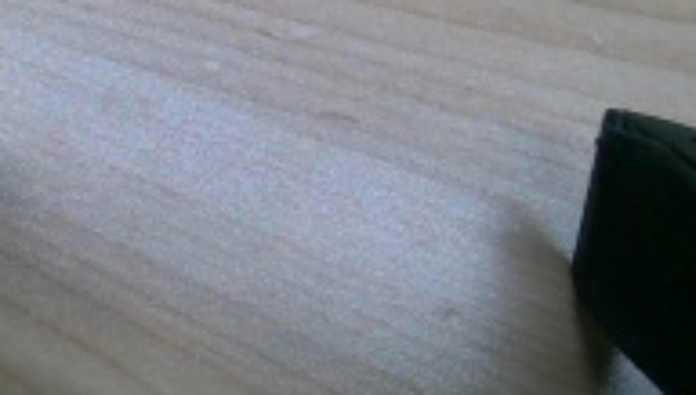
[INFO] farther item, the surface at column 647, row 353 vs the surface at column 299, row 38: the surface at column 299, row 38
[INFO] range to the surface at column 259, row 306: 10.0 centimeters
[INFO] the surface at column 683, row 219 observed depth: 8.2 centimeters
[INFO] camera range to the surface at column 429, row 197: 11.0 centimeters
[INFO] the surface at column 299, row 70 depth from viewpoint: 11.3 centimeters
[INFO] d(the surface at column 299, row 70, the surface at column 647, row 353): 5.5 centimeters
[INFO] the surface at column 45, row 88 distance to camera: 10.5 centimeters
